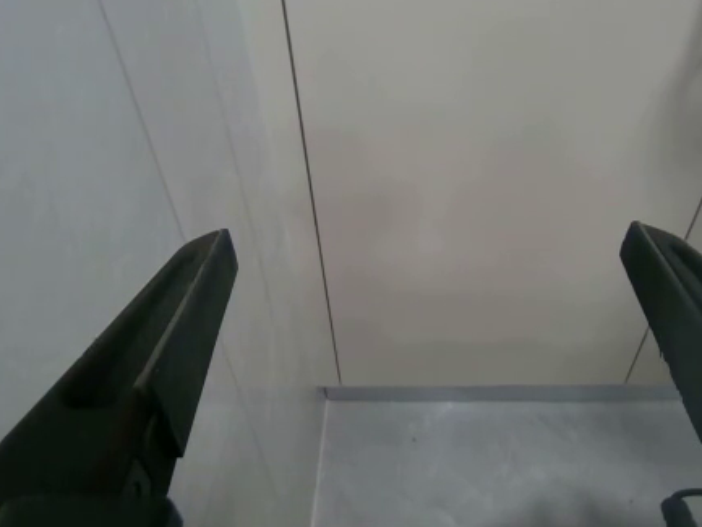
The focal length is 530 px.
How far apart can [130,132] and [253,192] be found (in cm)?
19.0

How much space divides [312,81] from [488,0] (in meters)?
0.15

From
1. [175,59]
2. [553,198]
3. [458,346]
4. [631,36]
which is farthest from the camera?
[458,346]

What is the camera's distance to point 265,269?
458 millimetres

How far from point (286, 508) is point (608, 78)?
1.686 ft

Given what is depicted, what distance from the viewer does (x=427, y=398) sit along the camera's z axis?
81.7cm

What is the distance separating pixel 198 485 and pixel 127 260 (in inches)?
6.72

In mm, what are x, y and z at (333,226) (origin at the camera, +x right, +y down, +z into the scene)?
(-17, -38, 544)

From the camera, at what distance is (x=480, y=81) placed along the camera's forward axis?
437 mm

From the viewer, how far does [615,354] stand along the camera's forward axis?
26.16 inches

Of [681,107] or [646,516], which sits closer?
[681,107]

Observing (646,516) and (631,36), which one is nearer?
(631,36)

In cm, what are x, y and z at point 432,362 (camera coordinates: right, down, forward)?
(10.7, 12.9, 68.7)

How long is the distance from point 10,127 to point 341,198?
367 millimetres

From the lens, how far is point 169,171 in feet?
0.89

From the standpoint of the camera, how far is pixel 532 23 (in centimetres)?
40.3

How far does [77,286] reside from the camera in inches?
7.97

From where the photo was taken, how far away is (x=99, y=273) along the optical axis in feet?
0.71

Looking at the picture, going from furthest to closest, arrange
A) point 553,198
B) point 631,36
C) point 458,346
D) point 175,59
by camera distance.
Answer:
point 458,346 → point 553,198 → point 631,36 → point 175,59

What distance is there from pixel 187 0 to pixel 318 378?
0.52 metres

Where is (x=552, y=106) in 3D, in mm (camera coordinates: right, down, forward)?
(176, -138, 449)

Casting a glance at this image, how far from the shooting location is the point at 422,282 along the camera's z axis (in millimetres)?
593

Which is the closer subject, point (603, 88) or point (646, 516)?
point (603, 88)
